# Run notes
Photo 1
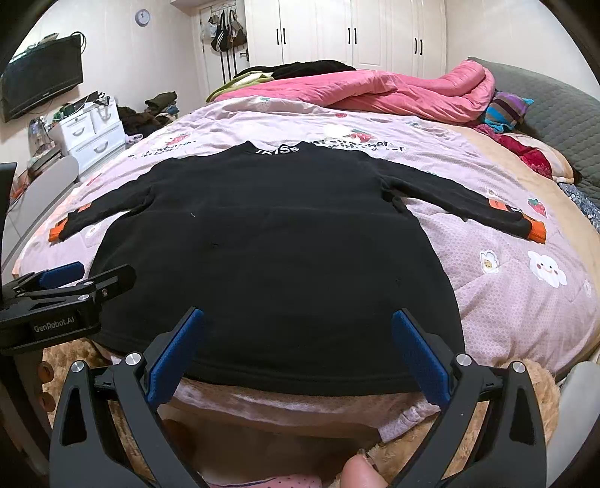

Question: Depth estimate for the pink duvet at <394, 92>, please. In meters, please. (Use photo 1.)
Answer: Around 0.89 meters.

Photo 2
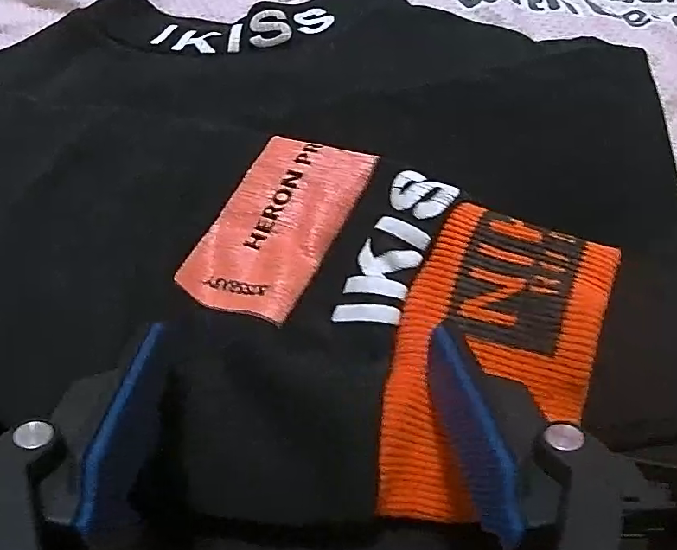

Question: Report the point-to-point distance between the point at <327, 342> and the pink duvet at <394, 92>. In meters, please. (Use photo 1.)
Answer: About 1.21 meters.

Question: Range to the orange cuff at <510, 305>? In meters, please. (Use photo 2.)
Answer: Somewhere near 0.13 meters.

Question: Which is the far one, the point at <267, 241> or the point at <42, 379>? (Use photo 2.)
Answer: I think the point at <267, 241>.

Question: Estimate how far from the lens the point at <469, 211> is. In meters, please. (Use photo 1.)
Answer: Its depth is about 0.27 meters.

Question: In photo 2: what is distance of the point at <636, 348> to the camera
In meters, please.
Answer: Looks like 0.14 meters.

